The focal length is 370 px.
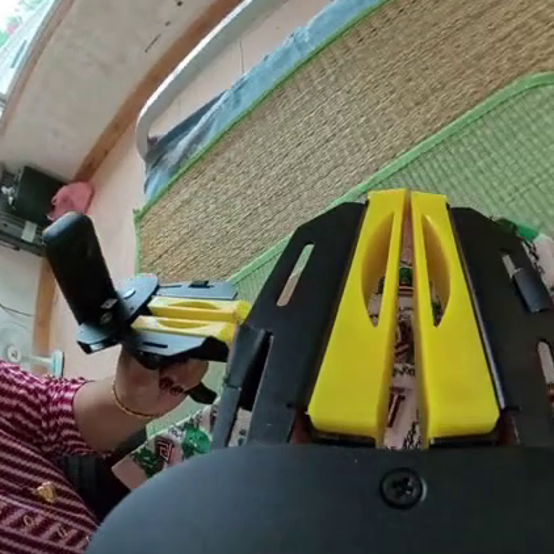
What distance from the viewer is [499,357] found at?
0.064 meters

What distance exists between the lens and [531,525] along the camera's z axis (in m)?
0.038

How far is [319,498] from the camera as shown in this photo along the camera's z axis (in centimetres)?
5.1

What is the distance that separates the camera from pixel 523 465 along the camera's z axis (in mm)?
44

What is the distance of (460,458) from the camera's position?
0.049 m

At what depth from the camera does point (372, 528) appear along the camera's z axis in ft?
0.149

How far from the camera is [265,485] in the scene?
5.4 centimetres

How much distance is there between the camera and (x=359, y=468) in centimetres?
5.2

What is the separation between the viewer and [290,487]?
0.053 m
